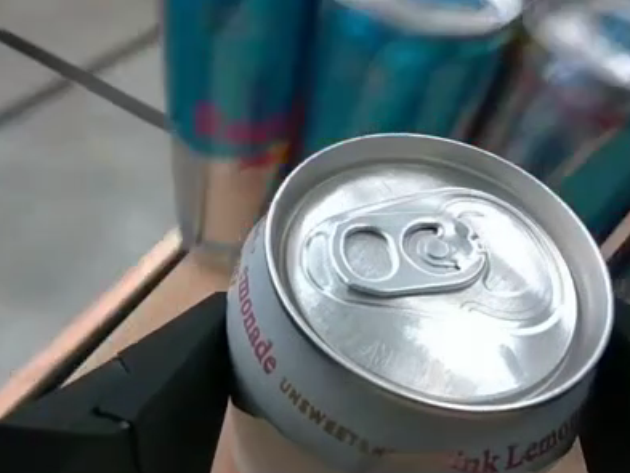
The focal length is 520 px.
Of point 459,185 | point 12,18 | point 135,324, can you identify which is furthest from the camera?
point 12,18

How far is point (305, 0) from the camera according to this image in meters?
0.14

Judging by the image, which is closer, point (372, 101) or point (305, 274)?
point (305, 274)

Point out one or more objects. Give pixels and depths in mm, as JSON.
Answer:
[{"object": "pale pink lemonade label", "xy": [420, 443], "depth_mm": 70}]

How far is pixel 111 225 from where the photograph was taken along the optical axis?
4.766 feet

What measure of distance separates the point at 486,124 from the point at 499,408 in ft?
0.31

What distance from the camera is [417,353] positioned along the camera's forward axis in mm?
71

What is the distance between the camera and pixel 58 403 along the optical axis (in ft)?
0.21

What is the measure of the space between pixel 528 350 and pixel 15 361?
4.374 ft

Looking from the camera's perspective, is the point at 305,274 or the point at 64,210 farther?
the point at 64,210

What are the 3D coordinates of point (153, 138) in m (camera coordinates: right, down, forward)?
(-0.528, -0.321, 1.696)

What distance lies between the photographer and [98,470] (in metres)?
0.05

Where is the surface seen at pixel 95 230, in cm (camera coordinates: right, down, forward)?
(-60.4, -1.8, 143.3)

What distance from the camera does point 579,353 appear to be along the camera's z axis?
74mm

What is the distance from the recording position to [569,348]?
0.245ft

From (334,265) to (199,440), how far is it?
3.4 centimetres

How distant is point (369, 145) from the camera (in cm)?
9.1

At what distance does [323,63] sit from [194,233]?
10.5 centimetres
